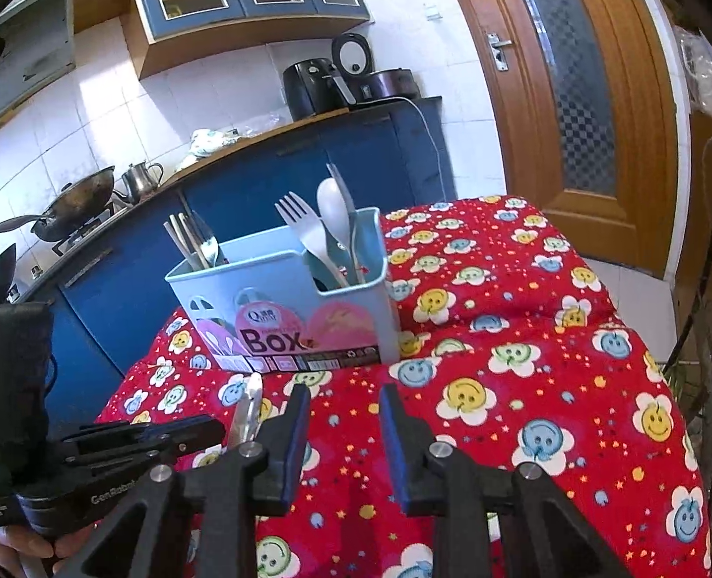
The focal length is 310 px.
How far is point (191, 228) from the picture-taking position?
0.895ft

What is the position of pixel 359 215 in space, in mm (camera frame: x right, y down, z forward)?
(3, -58, 236)

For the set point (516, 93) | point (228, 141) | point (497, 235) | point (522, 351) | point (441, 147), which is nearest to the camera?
point (522, 351)

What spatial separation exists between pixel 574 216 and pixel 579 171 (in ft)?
0.690

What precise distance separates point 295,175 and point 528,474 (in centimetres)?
90.6

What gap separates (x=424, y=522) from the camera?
121 millimetres

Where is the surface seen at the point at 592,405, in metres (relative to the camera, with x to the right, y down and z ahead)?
(0.153, 0.069, 0.140)

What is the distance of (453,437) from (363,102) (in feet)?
4.522

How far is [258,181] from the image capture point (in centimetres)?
77.1

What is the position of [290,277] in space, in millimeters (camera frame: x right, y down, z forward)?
(-45, -8, 204)

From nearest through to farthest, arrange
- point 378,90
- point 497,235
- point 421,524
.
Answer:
point 421,524
point 497,235
point 378,90

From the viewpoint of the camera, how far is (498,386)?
180 mm

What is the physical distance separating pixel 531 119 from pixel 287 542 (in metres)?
1.462

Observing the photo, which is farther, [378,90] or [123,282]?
[378,90]

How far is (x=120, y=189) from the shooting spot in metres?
0.851

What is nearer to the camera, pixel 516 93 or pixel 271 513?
pixel 271 513

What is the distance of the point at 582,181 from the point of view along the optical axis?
988 mm

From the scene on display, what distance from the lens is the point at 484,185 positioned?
1.379 m

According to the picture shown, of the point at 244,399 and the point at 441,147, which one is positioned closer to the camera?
the point at 244,399

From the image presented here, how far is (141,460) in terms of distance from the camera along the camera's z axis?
102 mm

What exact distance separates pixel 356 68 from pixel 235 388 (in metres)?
1.587

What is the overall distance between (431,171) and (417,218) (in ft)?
3.314

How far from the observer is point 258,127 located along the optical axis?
1.203m
